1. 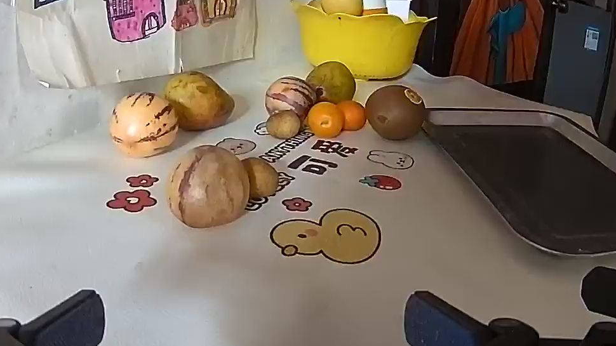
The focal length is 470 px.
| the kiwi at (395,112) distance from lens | 40.4 cm |
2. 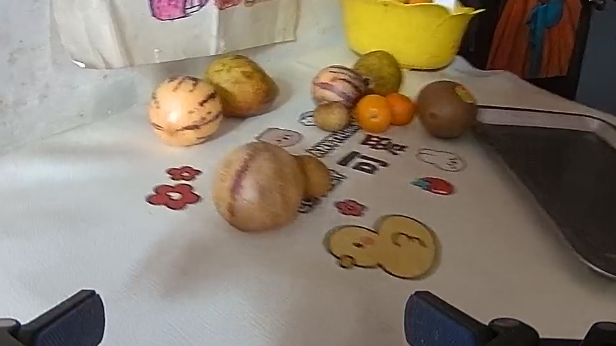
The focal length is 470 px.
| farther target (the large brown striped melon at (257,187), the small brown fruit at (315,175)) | The small brown fruit |
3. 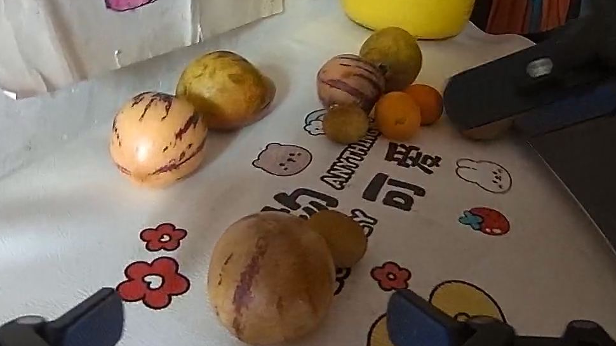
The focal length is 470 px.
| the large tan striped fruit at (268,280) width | 4.6 cm |
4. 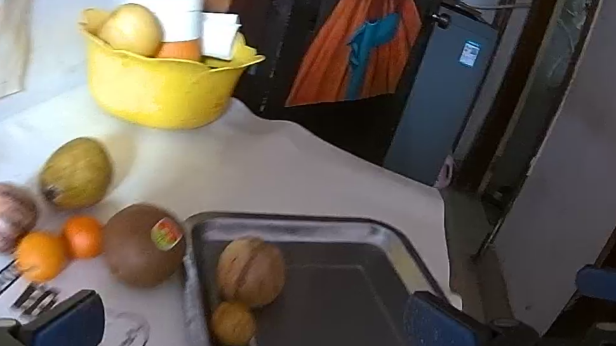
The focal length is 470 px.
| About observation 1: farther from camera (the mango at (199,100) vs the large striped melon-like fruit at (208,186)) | The mango |
